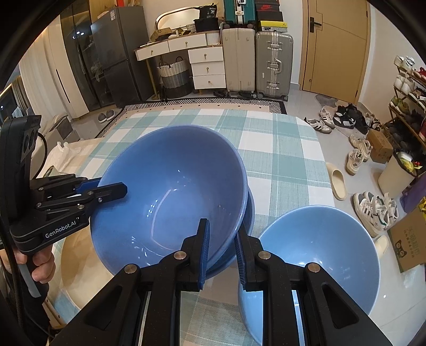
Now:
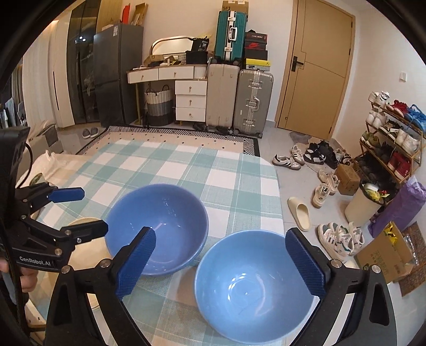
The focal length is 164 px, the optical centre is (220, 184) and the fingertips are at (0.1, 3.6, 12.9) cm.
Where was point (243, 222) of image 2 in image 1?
[288, 194]
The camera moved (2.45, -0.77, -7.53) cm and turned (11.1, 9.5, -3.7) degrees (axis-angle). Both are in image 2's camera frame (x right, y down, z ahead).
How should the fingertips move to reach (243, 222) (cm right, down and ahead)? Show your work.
In image 1: (288, 194)
Lens distortion: too large to triangulate
Estimated depth ≈ 38.3 cm
Right of the camera ≈ 5.5 cm
Down from the camera ≈ 9.3 cm
Offset = (right, down, depth) − fingertips = (5.5, 9.3, 38.3) − (0.1, 3.6, 12.9) = (5.4, 5.7, 25.4) cm
Between the fingers? no
